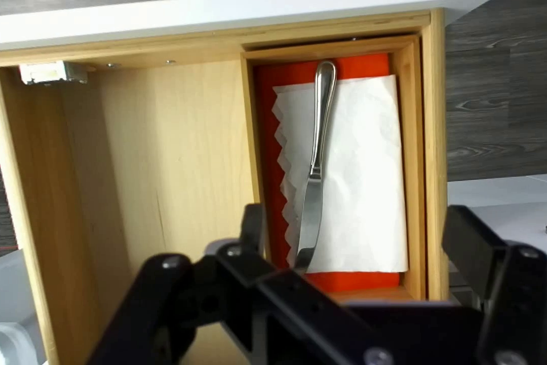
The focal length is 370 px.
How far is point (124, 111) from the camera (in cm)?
38.9
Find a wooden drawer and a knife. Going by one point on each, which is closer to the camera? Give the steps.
Wooden drawer: pixel (128, 148), depth ≈ 39.6 cm
Knife: pixel (326, 70), depth ≈ 36.0 cm
Comparison: 36.0 < 39.6
Closer: knife
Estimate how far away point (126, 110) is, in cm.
38.9
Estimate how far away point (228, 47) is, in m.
0.318
